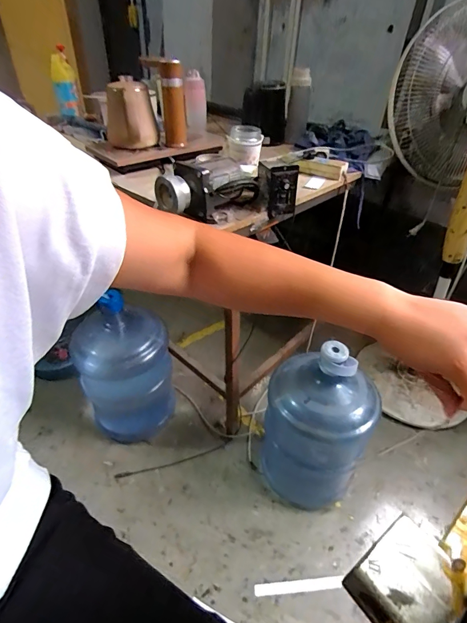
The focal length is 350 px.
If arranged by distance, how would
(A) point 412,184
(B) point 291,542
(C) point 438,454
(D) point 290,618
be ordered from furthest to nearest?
(A) point 412,184, (C) point 438,454, (B) point 291,542, (D) point 290,618

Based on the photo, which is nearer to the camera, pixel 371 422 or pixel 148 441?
pixel 371 422

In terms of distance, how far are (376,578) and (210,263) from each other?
0.905 feet

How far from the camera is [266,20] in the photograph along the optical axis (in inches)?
57.48

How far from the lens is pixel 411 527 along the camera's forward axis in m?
0.24

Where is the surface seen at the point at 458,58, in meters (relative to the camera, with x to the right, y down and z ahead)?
(0.575, -0.648, 0.900)

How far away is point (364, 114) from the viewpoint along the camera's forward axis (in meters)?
1.42

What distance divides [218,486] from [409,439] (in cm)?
59.8

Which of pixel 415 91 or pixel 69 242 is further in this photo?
pixel 415 91

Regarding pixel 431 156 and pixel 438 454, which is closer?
pixel 431 156

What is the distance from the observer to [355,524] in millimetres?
893

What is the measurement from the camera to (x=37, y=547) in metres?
0.37

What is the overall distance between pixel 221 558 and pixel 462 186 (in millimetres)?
1103

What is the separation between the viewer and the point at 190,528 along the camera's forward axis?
877 millimetres

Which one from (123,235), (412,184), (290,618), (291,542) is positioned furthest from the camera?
(412,184)

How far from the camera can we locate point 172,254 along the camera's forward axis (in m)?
0.33

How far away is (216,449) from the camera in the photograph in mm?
1054

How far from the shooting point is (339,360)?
73.0 centimetres

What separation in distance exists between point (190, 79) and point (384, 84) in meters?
0.71

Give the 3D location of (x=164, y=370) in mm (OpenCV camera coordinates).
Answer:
(-216, 186, 1106)

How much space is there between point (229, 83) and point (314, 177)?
106.4cm

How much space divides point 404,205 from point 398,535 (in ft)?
4.30

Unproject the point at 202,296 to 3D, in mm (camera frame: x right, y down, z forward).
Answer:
(-33, -16, 378)
